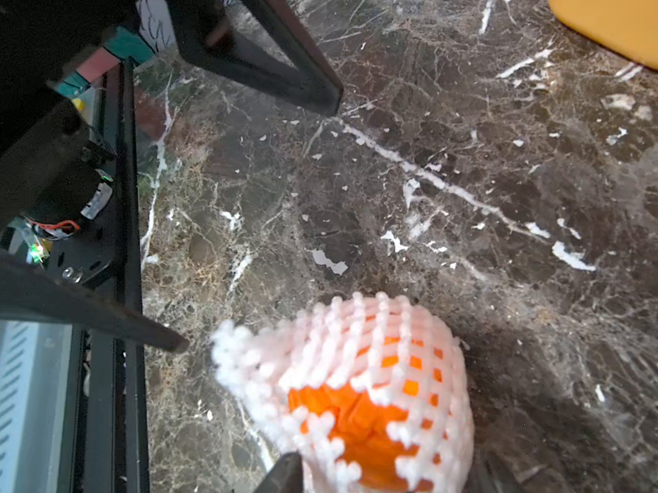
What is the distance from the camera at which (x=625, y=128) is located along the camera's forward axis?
0.168 m

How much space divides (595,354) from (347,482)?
0.117 metres

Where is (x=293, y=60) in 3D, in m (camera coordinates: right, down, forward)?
(-0.011, -0.061, 0.129)

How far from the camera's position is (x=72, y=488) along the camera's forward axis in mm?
216

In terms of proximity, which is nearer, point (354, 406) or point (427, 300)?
point (354, 406)

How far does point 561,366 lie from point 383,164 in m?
0.160

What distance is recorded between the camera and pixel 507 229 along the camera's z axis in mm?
171

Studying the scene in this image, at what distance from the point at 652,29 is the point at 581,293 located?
0.458ft

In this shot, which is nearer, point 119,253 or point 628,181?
point 628,181

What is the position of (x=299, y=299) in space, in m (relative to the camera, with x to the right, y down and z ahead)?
(-0.016, 0.031, 0.211)

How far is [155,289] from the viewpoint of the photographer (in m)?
0.277

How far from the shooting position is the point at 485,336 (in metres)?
0.149

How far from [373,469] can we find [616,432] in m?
0.103

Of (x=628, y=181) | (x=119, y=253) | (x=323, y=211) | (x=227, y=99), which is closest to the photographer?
(x=628, y=181)

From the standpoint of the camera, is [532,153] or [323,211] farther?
[323,211]

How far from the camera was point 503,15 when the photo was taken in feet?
0.858

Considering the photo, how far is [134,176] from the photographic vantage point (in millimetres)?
388

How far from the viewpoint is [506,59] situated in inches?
9.28

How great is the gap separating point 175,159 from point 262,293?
20.2 cm

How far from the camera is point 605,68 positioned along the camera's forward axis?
0.193 meters

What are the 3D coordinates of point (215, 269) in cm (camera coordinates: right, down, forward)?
(-7.8, 1.7, 25.9)

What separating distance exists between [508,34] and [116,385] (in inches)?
14.29

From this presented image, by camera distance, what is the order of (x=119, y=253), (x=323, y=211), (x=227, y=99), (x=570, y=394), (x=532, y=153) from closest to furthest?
(x=570, y=394), (x=532, y=153), (x=323, y=211), (x=119, y=253), (x=227, y=99)
